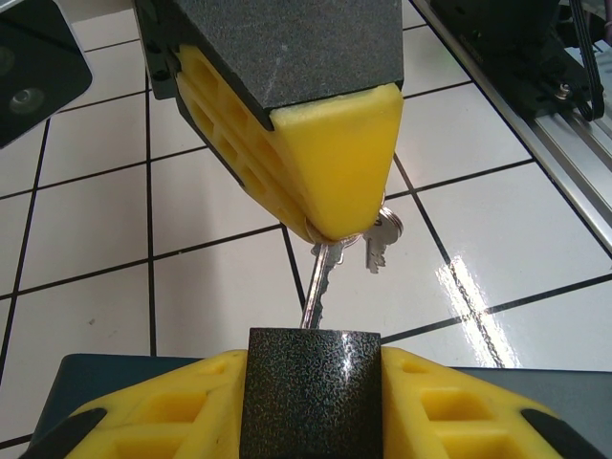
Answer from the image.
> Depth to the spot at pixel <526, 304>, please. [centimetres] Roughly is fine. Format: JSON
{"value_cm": 23}
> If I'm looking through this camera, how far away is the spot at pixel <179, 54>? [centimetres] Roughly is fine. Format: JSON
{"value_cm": 10}
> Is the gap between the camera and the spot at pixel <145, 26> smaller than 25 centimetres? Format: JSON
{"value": true}
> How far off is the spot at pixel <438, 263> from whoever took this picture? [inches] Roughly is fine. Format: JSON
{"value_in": 10}
